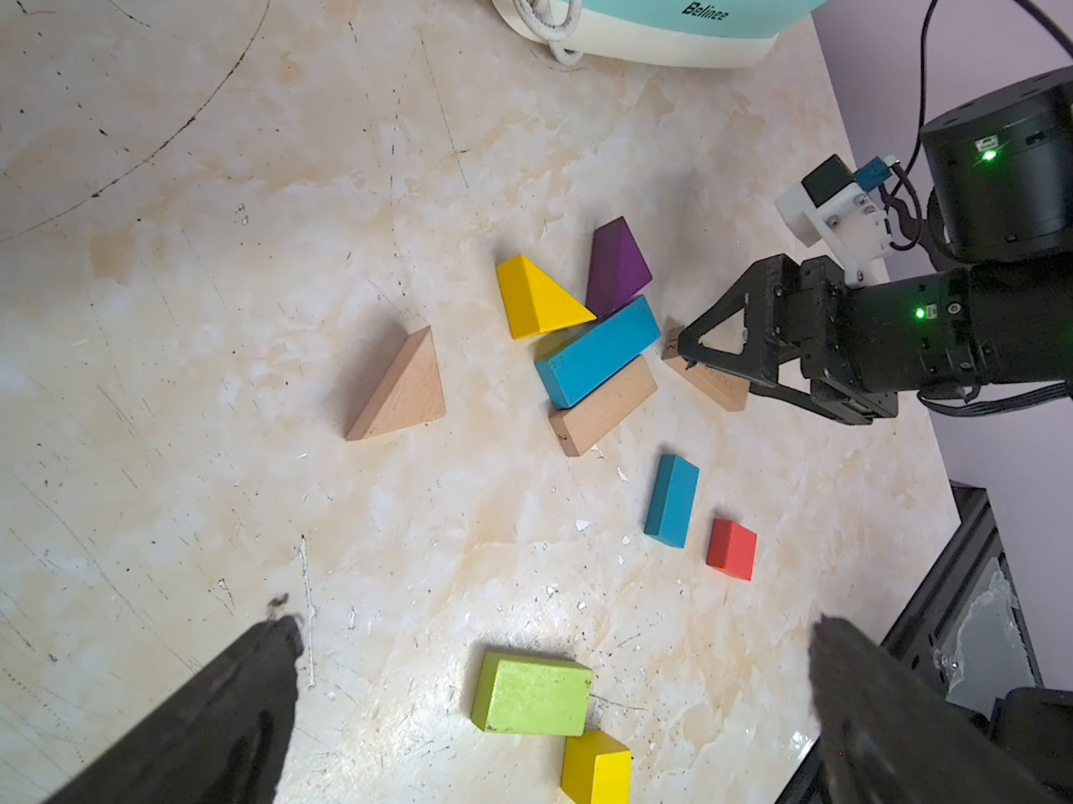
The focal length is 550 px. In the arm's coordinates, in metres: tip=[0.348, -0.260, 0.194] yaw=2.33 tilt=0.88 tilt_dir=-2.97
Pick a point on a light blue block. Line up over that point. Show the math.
Light blue block: at (616, 338)
Spot straight below the gripper: (318, 548)
Offset right in the picture ≈ 0.161 m
Offset up in the picture ≈ 0.106 m
Picture right, in the arm's axes = (cos(yaw), sin(yaw)) = (cos(2.33), sin(2.33)) = (-0.688, 0.725)
Picture up, in the arm's axes = (-sin(yaw), cos(yaw)) = (-0.725, -0.688)
Move = offset right × picture right + offset up × picture up = 0.161 × (-0.688, 0.725) + 0.106 × (-0.725, -0.688) = (-0.188, 0.044) m
Goal = tip + move = (0.348, -0.260) + (-0.188, 0.044) = (0.160, -0.216) m
Length of the move = √((-0.188)² + 0.044²) = 0.193 m
Already lined up (within 0.02 m)? 0.193 ≥ 0.02, so no
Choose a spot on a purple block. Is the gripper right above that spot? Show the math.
Purple block: at (622, 274)
Spot straight below the gripper: (318, 548)
Offset right in the picture ≈ 0.158 m
Offset up in the picture ≈ 0.141 m
Picture right, in the arm's axes = (cos(yaw), sin(yaw)) = (cos(2.33), sin(2.33)) = (-0.688, 0.725)
Picture up, in the arm's axes = (-sin(yaw), cos(yaw)) = (-0.725, -0.688)
Move = offset right × picture right + offset up × picture up = 0.158 × (-0.688, 0.725) + 0.141 × (-0.725, -0.688) = (-0.211, 0.018) m
Goal = tip + move = (0.348, -0.260) + (-0.211, 0.018) = (0.137, -0.242) m
Length of the move = √((-0.211)² + 0.018²) = 0.212 m
Lined up (within 0.02 m)? 0.212 ≥ 0.02, so no
